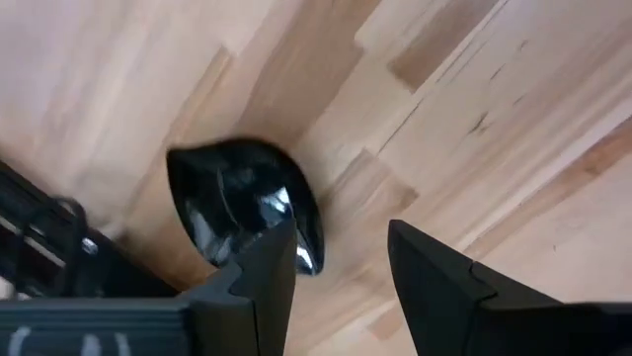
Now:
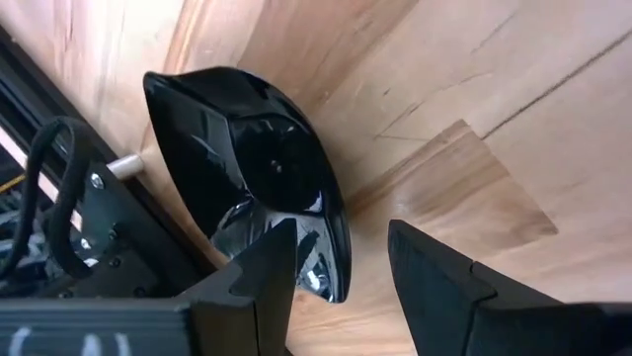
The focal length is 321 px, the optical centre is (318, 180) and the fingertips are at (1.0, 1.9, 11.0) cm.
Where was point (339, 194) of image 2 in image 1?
[310, 201]
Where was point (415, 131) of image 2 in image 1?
[339, 164]
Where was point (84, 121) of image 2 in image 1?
[68, 201]
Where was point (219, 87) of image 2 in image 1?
[230, 152]
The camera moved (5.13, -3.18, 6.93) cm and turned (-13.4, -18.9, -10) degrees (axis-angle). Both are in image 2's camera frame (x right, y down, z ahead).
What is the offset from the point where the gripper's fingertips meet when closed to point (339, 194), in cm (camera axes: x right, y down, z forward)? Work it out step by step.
Same point in image 1: (310, 201)
Lens distortion: small
Corrected for the turn = (310, 201) rotated by (13.4, 18.9, 10) degrees = (423, 132)
Shift in x = 423 - 339 = 84 px
Pixels from centre = 423 - 318 = 105 px
Depth = (focal length · move right - pixels from centre · move ahead) / shift = (321 · 5.13 - 105 · 6.93) / 84 = (1646.73 - 727.65) / 84 = 919.08 / 84 = 10.9 cm
Right of the camera = (x - centre x) · depth / focal length = (339 - 318) · 10.9 / 321 = 0.7 cm
Down from the camera = (y - centre y) · depth / focal length = (194 - 180) · 10.9 / 321 = 0.5 cm
From the fingertips = (right, down, depth) - fingertips = (0.7, 0.5, 10.9) - (1.0, 1.9, 11.0) = (-0.3, -1.4, -0.1) cm
Would closing now pinch that exact spot? maybe
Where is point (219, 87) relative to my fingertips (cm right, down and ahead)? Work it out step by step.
Same point in image 1: (230, 152)
Lens distortion: small
Corrected for the turn = (230, 152) rotated by (13.4, 18.9, 10) degrees = (349, 69)
Shift in x = 349 - 219 = 130 px
Pixels from centre = 349 - 318 = 31 px
Depth = (focal length · move right - pixels from centre · move ahead) / shift = (321 · 5.13 - 31 · 6.93) / 130 = (1646.73 - 214.83) / 130 = 1431.9 / 130 = 11.0 cm
Right of the camera = (x - centre x) · depth / focal length = (219 - 318) · 11.0 / 321 = -3.4 cm
Down from the camera = (y - centre y) · depth / focal length = (87 - 180) · 11.0 / 321 = -3.2 cm
From the fingertips = (right, down, depth) - fingertips = (-3.4, -3.2, 11.0) - (1.0, 1.9, 11.0) = (-4.4, -5.1, 0.0) cm
Would closing now pinch that exact spot? no
